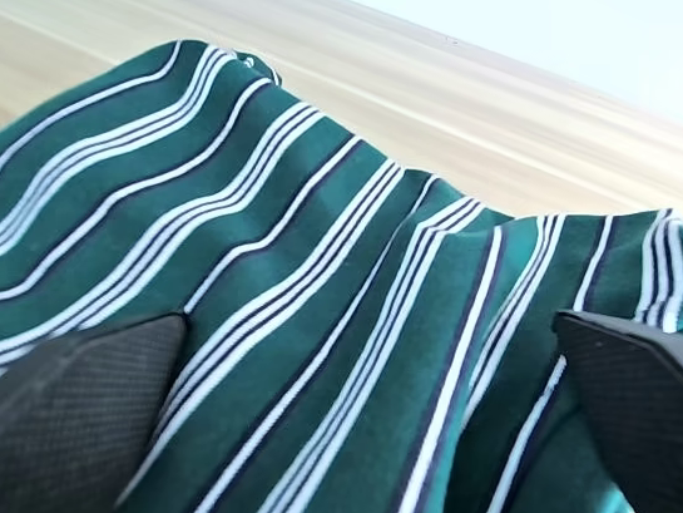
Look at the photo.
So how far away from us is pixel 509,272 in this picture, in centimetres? Pixel 509,272 sits about 11.0 cm away.
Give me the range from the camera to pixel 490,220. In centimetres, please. Roughly 13.1 cm.
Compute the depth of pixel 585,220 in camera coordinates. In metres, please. About 0.132 m.
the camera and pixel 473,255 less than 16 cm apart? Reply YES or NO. YES
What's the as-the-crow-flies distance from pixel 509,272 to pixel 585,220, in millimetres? 44 mm or so.
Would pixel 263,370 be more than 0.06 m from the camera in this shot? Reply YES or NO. YES
